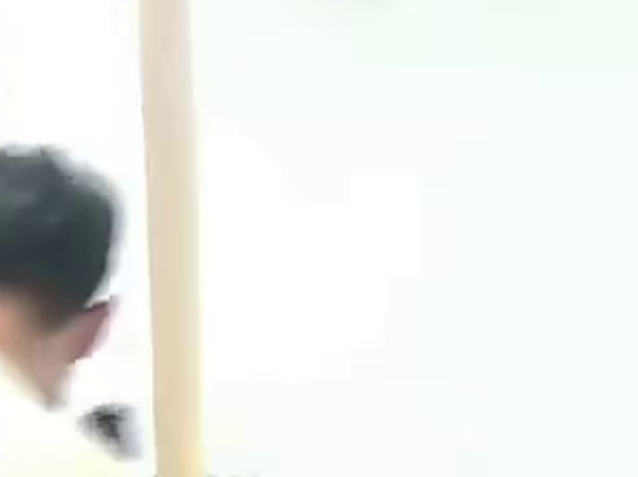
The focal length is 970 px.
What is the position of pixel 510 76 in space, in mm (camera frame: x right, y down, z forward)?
(289, -245, 1564)

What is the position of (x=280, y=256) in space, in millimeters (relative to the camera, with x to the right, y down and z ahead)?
(-72, 34, 1836)

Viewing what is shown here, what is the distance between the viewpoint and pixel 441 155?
1.727 meters

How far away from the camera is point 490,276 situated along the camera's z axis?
154.7 cm

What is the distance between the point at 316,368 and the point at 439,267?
297 millimetres

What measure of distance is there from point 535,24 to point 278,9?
580 mm

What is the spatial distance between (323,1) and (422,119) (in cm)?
31.8

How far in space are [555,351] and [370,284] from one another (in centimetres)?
50.5

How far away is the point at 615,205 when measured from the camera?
4.219 ft

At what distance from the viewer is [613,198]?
1.293 m

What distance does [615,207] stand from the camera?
1285 millimetres

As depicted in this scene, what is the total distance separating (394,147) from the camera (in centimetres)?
190.5

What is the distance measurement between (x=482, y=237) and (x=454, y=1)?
1.427 feet

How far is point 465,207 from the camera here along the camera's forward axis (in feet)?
5.375

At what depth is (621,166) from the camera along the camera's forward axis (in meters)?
1.282

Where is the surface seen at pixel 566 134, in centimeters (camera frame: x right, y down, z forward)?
(33.7, -14.1, 141.0)

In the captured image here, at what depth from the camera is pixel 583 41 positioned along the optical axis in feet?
4.623

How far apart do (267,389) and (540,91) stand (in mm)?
708
